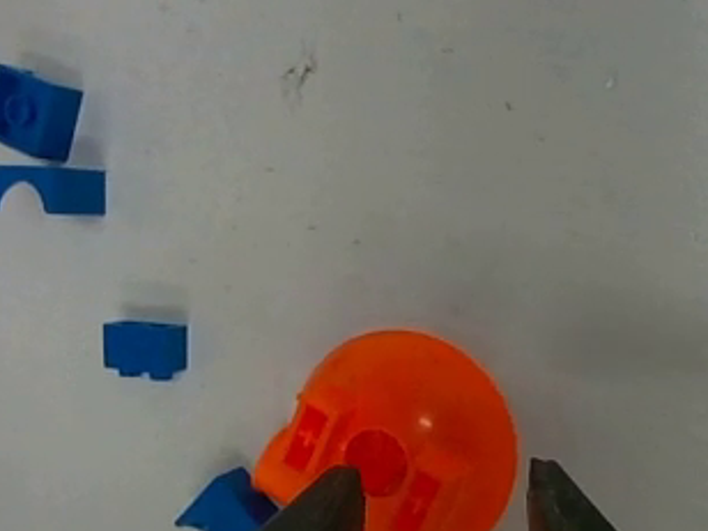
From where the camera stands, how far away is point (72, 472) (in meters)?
0.215

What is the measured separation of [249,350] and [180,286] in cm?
2.1

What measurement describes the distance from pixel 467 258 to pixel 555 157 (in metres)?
0.025

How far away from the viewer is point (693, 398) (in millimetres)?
153

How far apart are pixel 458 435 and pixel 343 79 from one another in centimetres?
7.2

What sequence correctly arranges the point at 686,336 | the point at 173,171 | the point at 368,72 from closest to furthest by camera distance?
the point at 686,336 < the point at 368,72 < the point at 173,171

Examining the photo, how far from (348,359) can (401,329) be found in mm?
12

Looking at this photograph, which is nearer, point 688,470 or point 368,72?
point 688,470

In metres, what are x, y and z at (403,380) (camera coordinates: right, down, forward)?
(0.009, 0.021, 0.166)

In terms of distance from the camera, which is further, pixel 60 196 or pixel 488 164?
pixel 60 196

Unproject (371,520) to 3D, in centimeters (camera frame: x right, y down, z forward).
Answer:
(0.3, 4.6, 16.1)

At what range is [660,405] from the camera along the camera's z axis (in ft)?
0.511

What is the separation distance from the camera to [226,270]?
7.65 inches

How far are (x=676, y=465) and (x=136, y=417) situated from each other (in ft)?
0.385

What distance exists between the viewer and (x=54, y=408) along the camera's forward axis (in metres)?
0.216

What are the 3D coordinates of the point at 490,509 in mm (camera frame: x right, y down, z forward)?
(25, 45, 163)

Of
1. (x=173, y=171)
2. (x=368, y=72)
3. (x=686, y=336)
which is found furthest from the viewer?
(x=173, y=171)

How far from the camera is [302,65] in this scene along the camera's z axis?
0.185m

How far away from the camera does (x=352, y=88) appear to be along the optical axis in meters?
0.180

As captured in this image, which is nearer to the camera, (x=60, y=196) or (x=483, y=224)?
(x=483, y=224)

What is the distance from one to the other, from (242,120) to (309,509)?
0.314 ft

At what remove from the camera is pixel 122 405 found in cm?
20.8

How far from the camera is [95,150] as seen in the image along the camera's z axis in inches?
8.17
